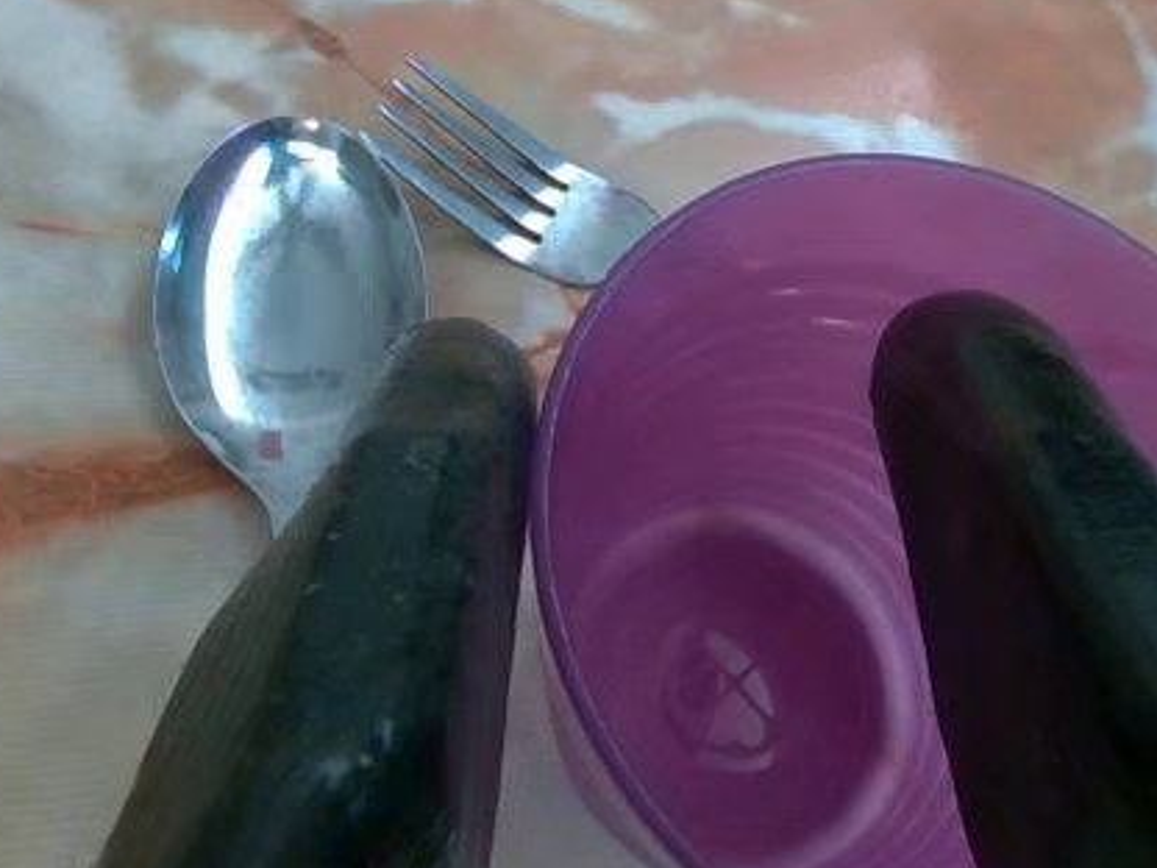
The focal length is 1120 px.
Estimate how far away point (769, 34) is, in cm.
23.6
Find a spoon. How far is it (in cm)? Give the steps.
Location: (285, 304)
Edges: (190, 428), (377, 144)
Size in pixels = sqrt((377 - 190)**2 + (428 - 144)**2) = 340 px
True size ~ 5.4 cm
Distance from the camera = focal length * true size / size in pixels = 1120 * 5.4 / 340 = 17.8 cm
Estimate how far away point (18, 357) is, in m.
0.17
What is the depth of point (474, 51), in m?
0.22
